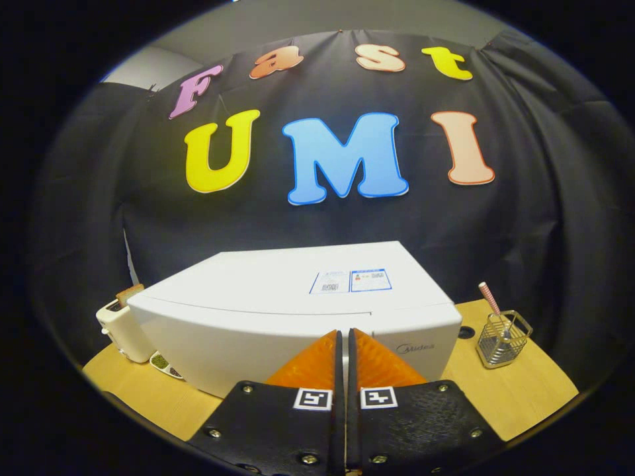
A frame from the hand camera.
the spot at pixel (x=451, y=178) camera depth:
506mm
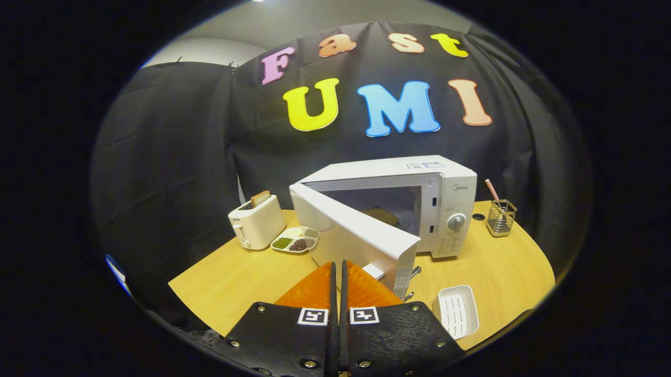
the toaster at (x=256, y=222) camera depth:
537mm
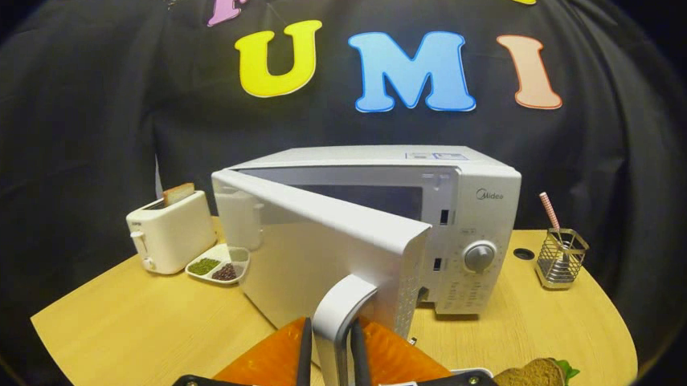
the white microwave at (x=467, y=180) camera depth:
264mm
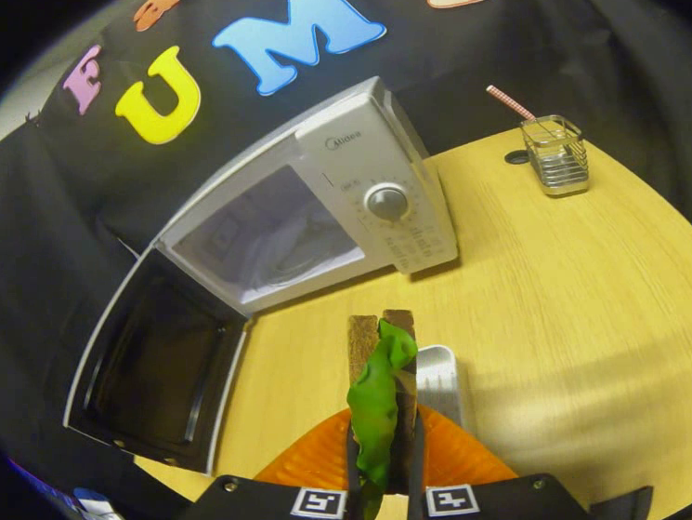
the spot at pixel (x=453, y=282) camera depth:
359mm
